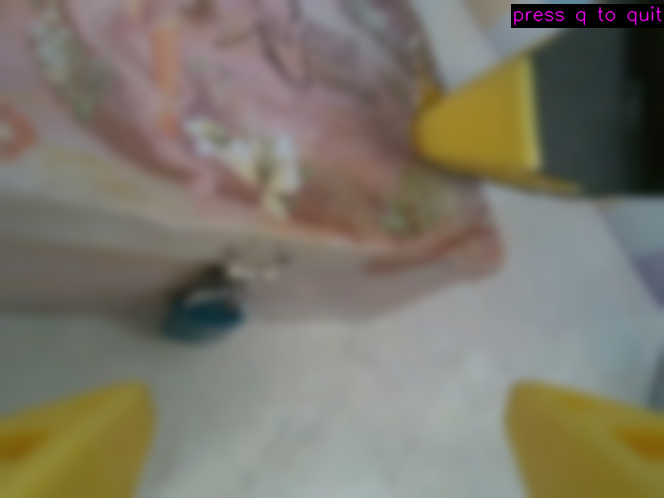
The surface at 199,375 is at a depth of 0.168 meters.
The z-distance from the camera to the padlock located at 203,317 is 0.138 meters.
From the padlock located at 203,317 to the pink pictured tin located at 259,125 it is 0.066 meters.
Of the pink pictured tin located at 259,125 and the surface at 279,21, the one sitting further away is the surface at 279,21.
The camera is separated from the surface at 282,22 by 0.157 meters.
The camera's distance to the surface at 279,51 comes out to 0.148 meters.
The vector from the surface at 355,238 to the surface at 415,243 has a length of 0.029 meters.
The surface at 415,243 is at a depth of 0.146 meters.
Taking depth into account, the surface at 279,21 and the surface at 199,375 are 0.144 meters apart.
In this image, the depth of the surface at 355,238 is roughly 0.129 meters.
